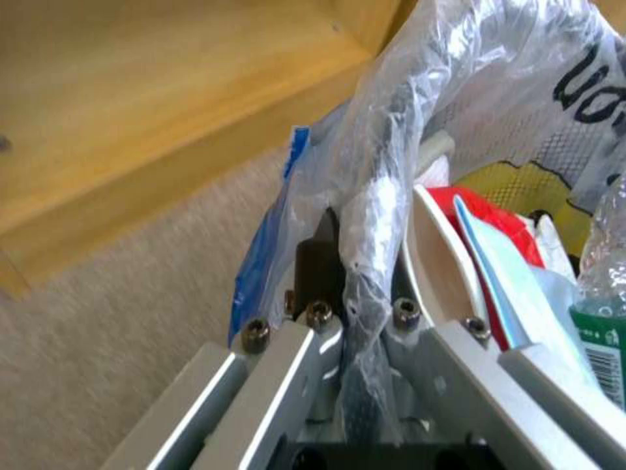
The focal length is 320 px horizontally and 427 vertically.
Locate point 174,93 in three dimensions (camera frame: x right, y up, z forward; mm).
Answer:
(-180, 141, 414)

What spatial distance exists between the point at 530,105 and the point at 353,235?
122mm

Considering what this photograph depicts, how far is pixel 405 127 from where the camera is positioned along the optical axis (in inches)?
4.50

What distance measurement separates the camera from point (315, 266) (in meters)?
0.113

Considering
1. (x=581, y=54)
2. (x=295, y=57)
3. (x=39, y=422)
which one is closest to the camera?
(x=581, y=54)

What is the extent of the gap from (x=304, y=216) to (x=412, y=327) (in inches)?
2.48

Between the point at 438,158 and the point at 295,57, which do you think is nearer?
the point at 438,158

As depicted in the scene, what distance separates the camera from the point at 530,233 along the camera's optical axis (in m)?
0.171

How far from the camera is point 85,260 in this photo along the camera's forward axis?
0.378 m

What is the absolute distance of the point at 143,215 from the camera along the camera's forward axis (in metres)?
0.407

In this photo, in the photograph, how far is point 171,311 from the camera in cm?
39.5

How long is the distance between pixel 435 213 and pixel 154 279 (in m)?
0.370

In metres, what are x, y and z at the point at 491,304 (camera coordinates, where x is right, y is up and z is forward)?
(0.076, -0.021, 0.134)

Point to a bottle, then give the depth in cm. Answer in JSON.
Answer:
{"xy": [603, 286], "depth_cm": 15.7}

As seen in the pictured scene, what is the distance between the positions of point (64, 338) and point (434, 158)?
15.94 inches

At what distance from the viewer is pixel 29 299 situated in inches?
13.99

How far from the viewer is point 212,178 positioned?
0.467 m

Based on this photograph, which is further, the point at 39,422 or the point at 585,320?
the point at 39,422
